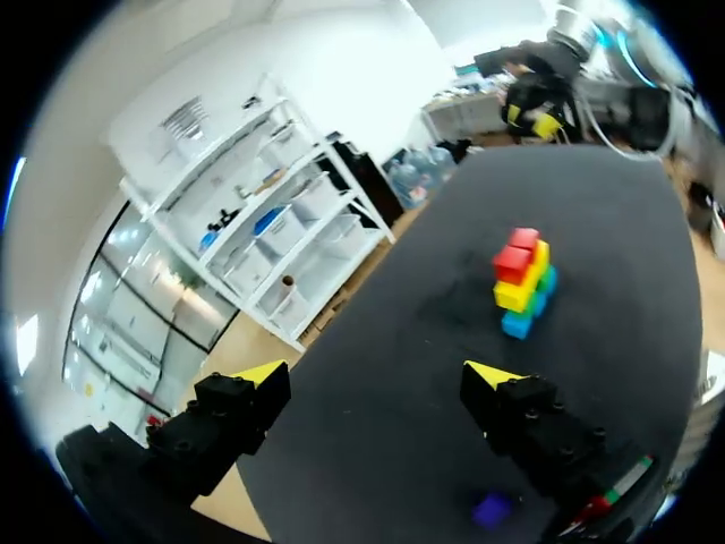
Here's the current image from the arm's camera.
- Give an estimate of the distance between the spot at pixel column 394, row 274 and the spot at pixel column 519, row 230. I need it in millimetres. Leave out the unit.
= 296
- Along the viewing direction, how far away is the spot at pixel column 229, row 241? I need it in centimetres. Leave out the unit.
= 156.5
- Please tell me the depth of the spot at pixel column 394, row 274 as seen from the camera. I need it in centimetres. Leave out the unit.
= 50.2
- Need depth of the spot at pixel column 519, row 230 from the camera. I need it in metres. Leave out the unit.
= 0.239
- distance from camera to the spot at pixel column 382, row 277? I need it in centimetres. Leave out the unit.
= 51.8
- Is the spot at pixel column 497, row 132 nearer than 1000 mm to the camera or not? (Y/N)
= N
